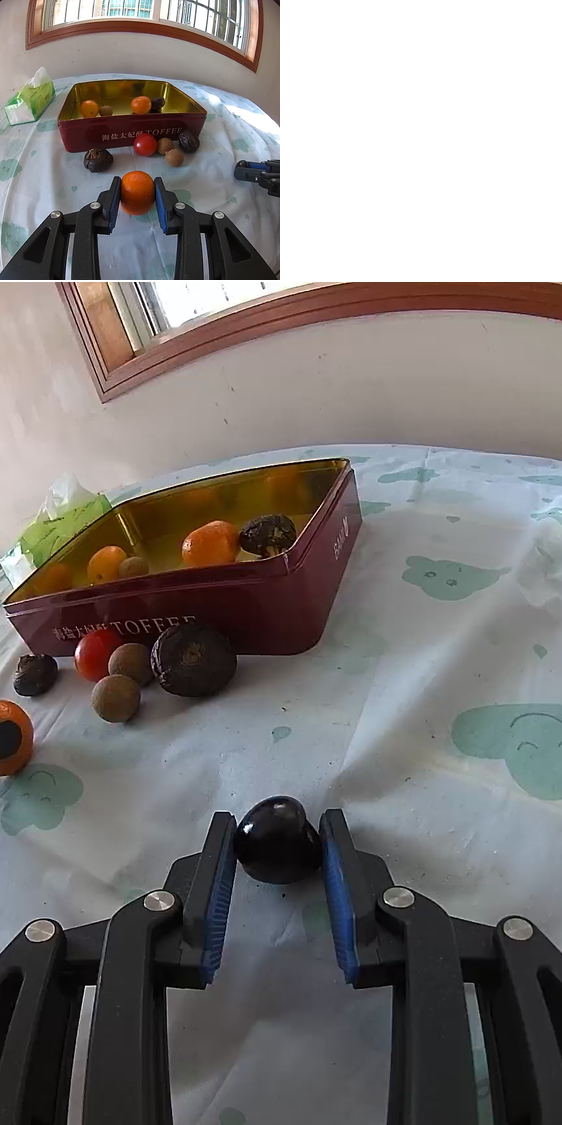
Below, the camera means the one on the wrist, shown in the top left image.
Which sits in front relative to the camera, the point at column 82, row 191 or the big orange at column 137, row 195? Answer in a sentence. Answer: The big orange at column 137, row 195 is closest.
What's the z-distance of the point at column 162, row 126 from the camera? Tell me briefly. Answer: Close to 18.7 centimetres.
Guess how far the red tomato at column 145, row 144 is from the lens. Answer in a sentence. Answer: The red tomato at column 145, row 144 sits about 16.8 centimetres away.
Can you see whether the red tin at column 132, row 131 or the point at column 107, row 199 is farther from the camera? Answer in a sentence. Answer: The red tin at column 132, row 131 is further away.
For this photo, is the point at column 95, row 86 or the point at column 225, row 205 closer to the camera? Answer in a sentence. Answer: That would be the point at column 225, row 205.
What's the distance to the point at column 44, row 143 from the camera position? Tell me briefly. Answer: Somewhere near 17.6 centimetres.
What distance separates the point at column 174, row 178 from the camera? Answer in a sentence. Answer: It's about 15.6 centimetres away.
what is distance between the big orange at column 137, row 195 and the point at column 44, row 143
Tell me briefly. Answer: 17.6 centimetres
